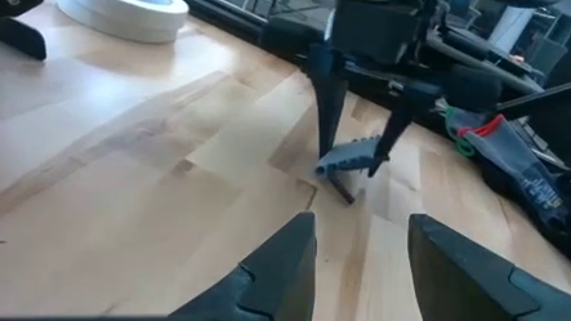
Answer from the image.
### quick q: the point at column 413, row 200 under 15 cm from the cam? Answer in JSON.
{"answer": false}

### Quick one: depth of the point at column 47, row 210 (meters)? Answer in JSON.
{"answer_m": 0.201}

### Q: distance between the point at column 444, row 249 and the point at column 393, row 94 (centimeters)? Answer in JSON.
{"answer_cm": 49.0}

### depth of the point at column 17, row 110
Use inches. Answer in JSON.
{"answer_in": 10.1}

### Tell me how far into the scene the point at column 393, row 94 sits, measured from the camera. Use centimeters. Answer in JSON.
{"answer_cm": 54.4}

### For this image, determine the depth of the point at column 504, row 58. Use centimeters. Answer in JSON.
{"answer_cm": 99.7}

